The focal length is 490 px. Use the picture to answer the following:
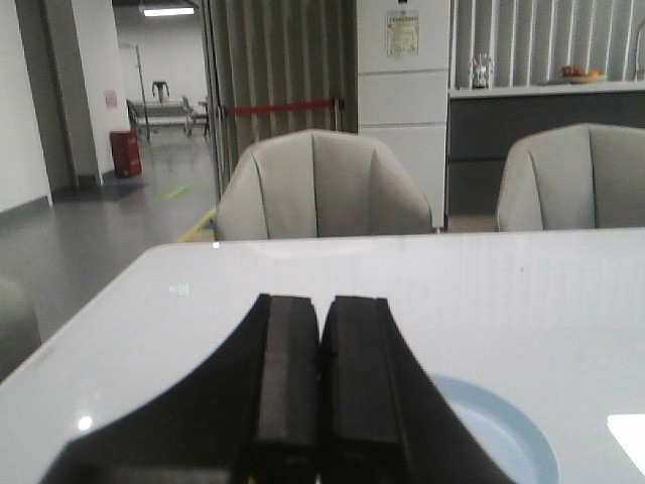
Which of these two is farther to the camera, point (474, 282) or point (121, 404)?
point (474, 282)

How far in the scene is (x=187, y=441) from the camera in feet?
0.217

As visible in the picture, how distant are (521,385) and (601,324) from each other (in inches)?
6.75

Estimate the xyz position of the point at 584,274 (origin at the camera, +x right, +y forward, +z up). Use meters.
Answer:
(0.370, 0.707, -0.078)

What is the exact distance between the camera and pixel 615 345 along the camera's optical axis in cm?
52.1

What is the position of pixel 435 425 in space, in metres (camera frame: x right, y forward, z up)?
(0.017, 0.076, -0.032)

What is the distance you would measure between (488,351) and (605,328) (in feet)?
0.481

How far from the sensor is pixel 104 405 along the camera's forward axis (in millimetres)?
456

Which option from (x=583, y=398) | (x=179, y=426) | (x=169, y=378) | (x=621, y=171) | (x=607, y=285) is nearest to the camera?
(x=179, y=426)

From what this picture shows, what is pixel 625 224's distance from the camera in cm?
106.0

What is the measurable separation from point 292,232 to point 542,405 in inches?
31.34

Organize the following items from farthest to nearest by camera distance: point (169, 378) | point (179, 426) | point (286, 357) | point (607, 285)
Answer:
point (607, 285) → point (169, 378) → point (286, 357) → point (179, 426)

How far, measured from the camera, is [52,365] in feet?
1.732

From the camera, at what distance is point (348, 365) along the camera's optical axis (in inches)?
3.47

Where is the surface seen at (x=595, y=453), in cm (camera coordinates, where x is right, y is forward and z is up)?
(20.4, 37.4, -17.6)

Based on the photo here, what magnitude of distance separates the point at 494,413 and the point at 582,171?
82.5 centimetres

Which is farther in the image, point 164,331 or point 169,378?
point 164,331

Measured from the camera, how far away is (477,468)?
6.8 cm

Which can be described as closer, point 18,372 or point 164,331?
point 18,372

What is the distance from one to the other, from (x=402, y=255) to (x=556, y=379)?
1.211 ft

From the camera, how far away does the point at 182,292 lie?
27.71 inches

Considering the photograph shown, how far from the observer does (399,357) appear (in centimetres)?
9.3

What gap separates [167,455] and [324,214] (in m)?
1.132
